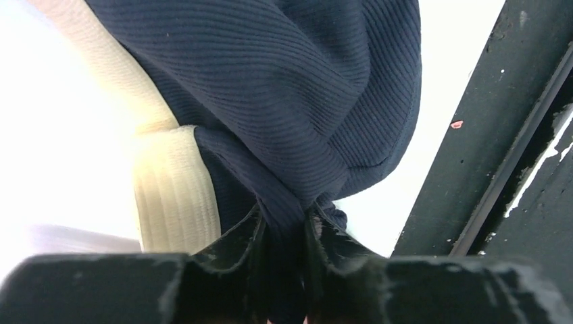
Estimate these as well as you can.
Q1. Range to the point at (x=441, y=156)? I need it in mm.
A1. ~149 mm.

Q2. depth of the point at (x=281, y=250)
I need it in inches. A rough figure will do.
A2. ~4 in.

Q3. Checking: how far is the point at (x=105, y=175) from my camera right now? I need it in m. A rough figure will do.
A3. ~0.16 m.

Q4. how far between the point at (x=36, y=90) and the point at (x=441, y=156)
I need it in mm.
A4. ~205 mm.

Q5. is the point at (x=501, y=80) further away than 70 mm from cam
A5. Yes.

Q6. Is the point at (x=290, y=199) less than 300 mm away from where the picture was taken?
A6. Yes.

